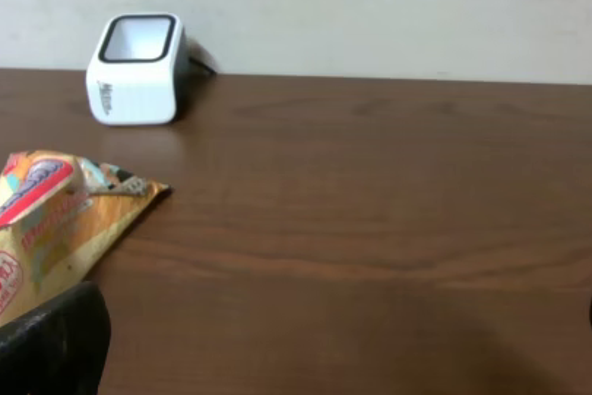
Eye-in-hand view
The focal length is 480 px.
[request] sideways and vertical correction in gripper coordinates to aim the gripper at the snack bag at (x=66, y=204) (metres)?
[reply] The in-plane displacement from the gripper axis to the snack bag at (x=66, y=204) amounts to 0.179 metres left and 0.091 metres down.
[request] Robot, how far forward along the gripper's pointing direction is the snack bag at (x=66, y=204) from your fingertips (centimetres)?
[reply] The gripper's remaining advance to be level with the snack bag at (x=66, y=204) is 19.1 centimetres.
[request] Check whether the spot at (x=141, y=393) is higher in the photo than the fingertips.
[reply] No.
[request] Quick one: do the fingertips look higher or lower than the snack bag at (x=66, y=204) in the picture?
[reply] The fingertips are lower in the picture.
